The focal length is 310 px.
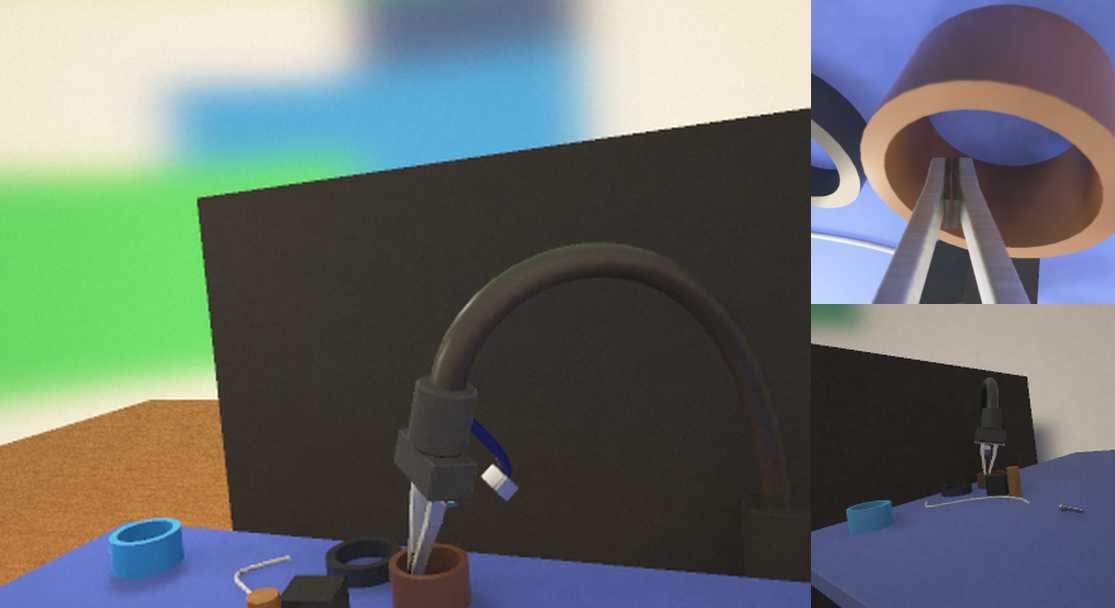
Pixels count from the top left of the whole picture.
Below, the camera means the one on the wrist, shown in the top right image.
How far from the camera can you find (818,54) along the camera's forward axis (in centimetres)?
14.1

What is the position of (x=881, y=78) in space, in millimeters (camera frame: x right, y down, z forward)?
(-39, -35, 143)

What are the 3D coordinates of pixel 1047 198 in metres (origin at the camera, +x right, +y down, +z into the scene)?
(0.038, 0.021, 0.141)

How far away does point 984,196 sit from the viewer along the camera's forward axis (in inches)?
6.08

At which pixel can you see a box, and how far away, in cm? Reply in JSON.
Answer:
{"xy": [960, 280], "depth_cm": 19.1}

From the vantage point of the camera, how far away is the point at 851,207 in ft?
0.807

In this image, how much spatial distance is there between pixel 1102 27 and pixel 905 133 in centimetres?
8.3

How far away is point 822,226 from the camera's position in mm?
289

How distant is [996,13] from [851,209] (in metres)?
0.203

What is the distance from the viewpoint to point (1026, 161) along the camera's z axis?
16.3cm

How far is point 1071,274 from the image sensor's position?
242 mm

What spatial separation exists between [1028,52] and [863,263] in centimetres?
32.6

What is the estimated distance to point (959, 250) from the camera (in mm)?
214

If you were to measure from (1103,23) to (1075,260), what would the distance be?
0.567 feet

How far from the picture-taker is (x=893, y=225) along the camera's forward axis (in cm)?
25.2
